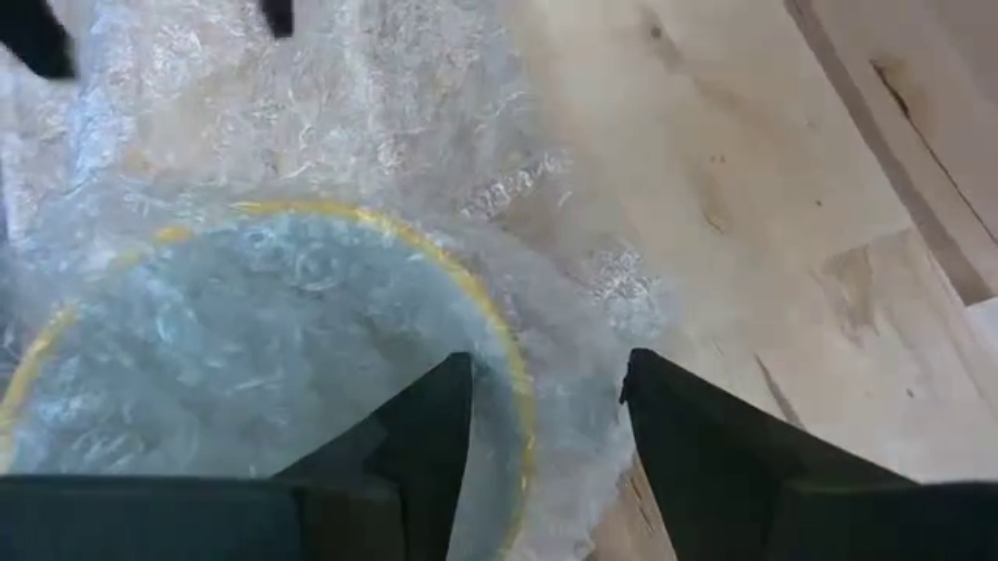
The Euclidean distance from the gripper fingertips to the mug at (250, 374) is 7 cm.
